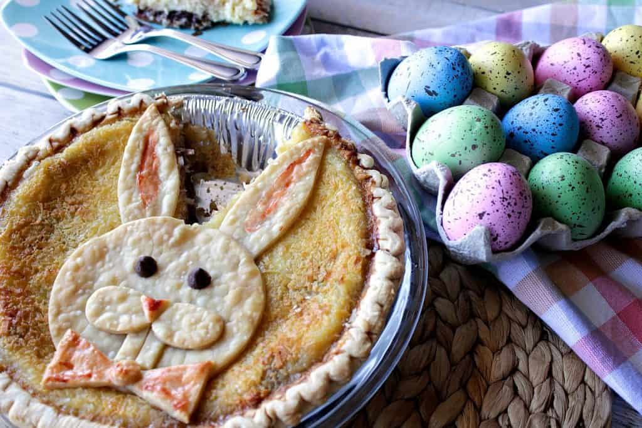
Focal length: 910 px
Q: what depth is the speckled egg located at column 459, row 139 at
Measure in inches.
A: 22.0 inches
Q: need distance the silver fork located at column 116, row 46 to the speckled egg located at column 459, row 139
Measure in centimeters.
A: 28.4 centimeters
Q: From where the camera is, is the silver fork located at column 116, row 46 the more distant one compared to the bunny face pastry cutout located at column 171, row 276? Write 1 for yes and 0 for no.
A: 1
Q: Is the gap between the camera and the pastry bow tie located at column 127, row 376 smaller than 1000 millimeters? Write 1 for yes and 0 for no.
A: 1
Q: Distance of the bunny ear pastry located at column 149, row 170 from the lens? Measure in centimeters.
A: 53.0 centimeters
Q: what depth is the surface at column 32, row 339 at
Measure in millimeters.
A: 478 millimeters
